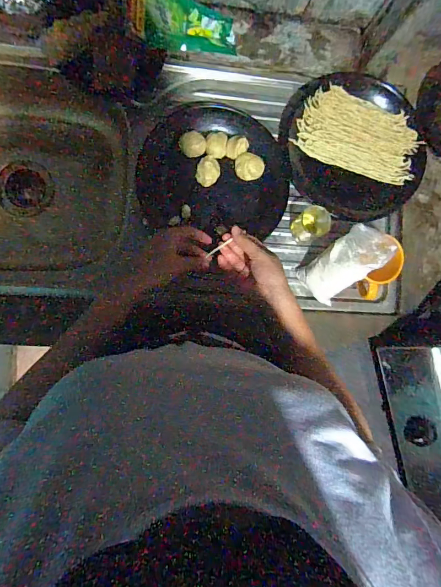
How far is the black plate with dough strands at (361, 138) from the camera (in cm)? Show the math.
Opposite edges: (352, 72), (353, 222)
Real size ~ 26.5 cm
Size in pixels = sqrt((353 - 352)**2 + (222 - 72)**2) = 150 px
Focal length ~ 370 px
Depth = focal length * real size / size in pixels = 370 * 26.5 / 150 = 65.4 cm
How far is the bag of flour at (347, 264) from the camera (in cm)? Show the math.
Opposite edges: (311, 294), (385, 233)
Real size ~ 15.6 cm
Size in pixels = sqrt((385 - 311)**2 + (294 - 233)**2) = 96 px
Depth = focal length * real size / size in pixels = 370 * 15.6 / 96 = 60.1 cm
